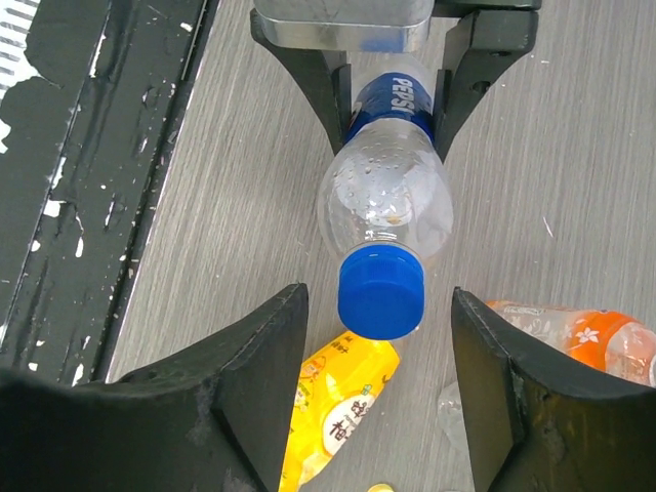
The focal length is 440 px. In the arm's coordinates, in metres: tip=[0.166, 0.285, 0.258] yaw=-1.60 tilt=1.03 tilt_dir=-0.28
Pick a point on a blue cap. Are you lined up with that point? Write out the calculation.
Blue cap: at (381, 287)
Spot straight below the gripper: (376, 297)
Error right in the image ≈ 0.000 m
Error up in the image ≈ 0.004 m
Image right, in the arm's axes = (cos(yaw), sin(yaw)) = (cos(-1.60), sin(-1.60)) = (-0.029, -1.000)
Image up, in the arm's axes = (-sin(yaw), cos(yaw)) = (1.000, -0.029)
Move = error right × image right + error up × image up = 0.000 × (-0.029, -1.000) + 0.004 × (1.000, -0.029) = (0.004, 0.000) m
Goal = tip + move = (0.166, 0.285) + (0.004, 0.000) = (0.170, 0.285) m
Length of the move = √(0.004² + 0.000²) = 0.004 m
Lined up (within 0.02 m)? 0.004 < 0.02, so yes
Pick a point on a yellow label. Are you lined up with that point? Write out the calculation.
Yellow label: at (345, 374)
Spot straight below the gripper: (376, 297)
Error right in the image ≈ 0.050 m (measured parallel to the ground, though from here the point appears left of the landing spot)
Error up in the image ≈ -0.062 m
Image right, in the arm's axes = (cos(yaw), sin(yaw)) = (cos(-1.60), sin(-1.60)) = (-0.029, -1.000)
Image up, in the arm's axes = (-sin(yaw), cos(yaw)) = (1.000, -0.029)
Move = error right × image right + error up × image up = 0.050 × (-0.029, -1.000) + (-0.062) × (1.000, -0.029) = (-0.063, -0.048) m
Goal = tip + move = (0.166, 0.285) + (-0.063, -0.048) = (0.103, 0.237) m
Length of the move = √((-0.063)² + (-0.048)²) = 0.079 m
Lined up (within 0.02 m)? 0.079 ≥ 0.02, so no
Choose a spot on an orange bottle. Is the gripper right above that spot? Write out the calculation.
Orange bottle: at (602, 337)
Spot straight below the gripper: (376, 297)
Error right in the image ≈ 0.179 m
Error up in the image ≈ -0.027 m
Image right, in the arm's axes = (cos(yaw), sin(yaw)) = (cos(-1.60), sin(-1.60)) = (-0.029, -1.000)
Image up, in the arm's axes = (-sin(yaw), cos(yaw)) = (1.000, -0.029)
Move = error right × image right + error up × image up = 0.179 × (-0.029, -1.000) + (-0.027) × (1.000, -0.029) = (-0.032, -0.178) m
Goal = tip + move = (0.166, 0.285) + (-0.032, -0.178) = (0.134, 0.107) m
Length of the move = √((-0.032)² + (-0.178)²) = 0.181 m
Lined up (within 0.02 m)? 0.181 ≥ 0.02, so no
